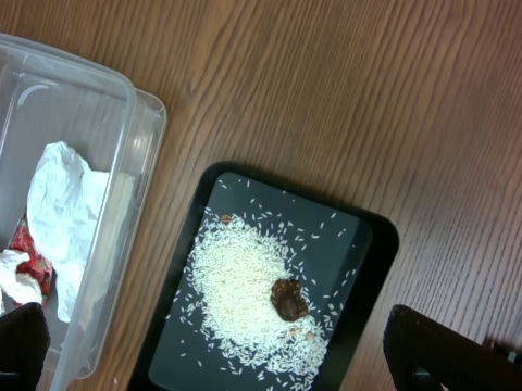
Horizontal move in the image needed to bring the black tray located at x=364, y=250 to the red wrapper: left.
Carrying the napkin located at x=65, y=217 to the brown scrap means a horizontal move to the right in the frame.
the on-screen vertical direction for getting the napkin located at x=65, y=217 to the brown scrap is down
